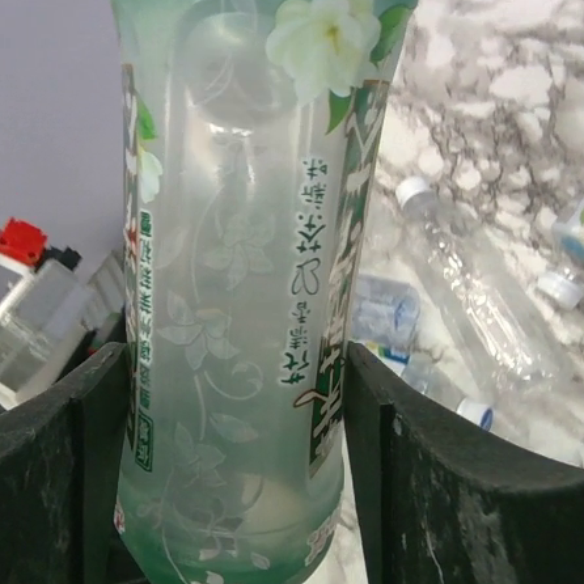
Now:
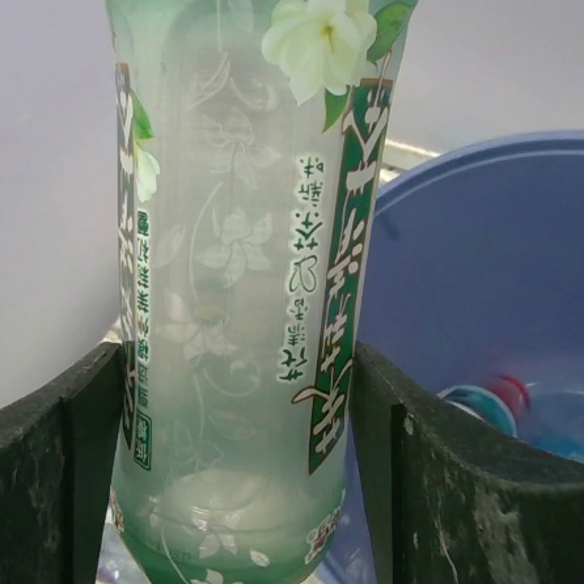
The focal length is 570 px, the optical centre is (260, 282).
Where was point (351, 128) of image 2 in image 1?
moved
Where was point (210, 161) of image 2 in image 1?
moved
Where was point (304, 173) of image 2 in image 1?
moved
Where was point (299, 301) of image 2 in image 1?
moved
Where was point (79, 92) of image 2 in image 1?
out of view
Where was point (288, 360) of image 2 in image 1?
moved
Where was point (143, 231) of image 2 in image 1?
moved
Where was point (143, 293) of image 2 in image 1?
moved
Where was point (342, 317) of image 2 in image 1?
moved
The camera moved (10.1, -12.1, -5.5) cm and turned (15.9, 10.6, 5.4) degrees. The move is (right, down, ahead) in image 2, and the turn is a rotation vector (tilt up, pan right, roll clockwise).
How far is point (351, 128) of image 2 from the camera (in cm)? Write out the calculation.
Match in image 1: it moved, so can't triangulate
Depth ~ 10.3 cm
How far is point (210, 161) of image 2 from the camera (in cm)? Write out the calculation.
Match in image 1: it moved, so can't triangulate
Depth ~ 10.1 cm
